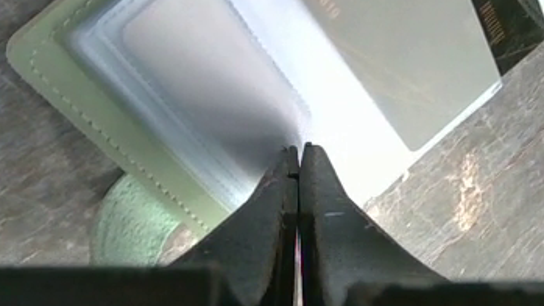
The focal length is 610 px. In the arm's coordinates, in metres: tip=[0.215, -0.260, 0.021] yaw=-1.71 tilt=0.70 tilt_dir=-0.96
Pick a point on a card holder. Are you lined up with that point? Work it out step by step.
Card holder: at (56, 56)
Where the gripper would land, going straight down: (270, 141)
Gap right in the picture ≈ -0.049 m
Gap up in the picture ≈ 0.034 m
Picture right, in the arm's axes = (cos(yaw), sin(yaw)) = (cos(-1.71), sin(-1.71)) = (-0.139, -0.990)
Picture up, in the arm's axes = (-sin(yaw), cos(yaw)) = (0.990, -0.139)
Move = gap right · picture right + gap up · picture up = -0.049 · (-0.139, -0.990) + 0.034 · (0.990, -0.139) = (0.040, 0.044) m
Goal = tip + move = (0.215, -0.260) + (0.040, 0.044) = (0.255, -0.216) m
Distance to move = √(0.040² + 0.044²) = 0.059 m
Lined up (within 0.02 m)? 0.059 ≥ 0.02, so no
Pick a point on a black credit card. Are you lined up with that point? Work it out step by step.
Black credit card: at (384, 13)
Where the gripper would land, going straight down: (270, 141)
Gap right in the picture ≈ 0.027 m
Gap up in the picture ≈ 0.034 m
Picture right, in the arm's axes = (cos(yaw), sin(yaw)) = (cos(-1.71), sin(-1.71)) = (-0.139, -0.990)
Picture up, in the arm's axes = (-sin(yaw), cos(yaw)) = (0.990, -0.139)
Move = gap right · picture right + gap up · picture up = 0.027 · (-0.139, -0.990) + 0.034 · (0.990, -0.139) = (0.030, -0.031) m
Goal = tip + move = (0.215, -0.260) + (0.030, -0.031) = (0.245, -0.291) m
Distance to move = √(0.030² + (-0.031)²) = 0.043 m
Lined up (within 0.02 m)? 0.043 ≥ 0.02, so no
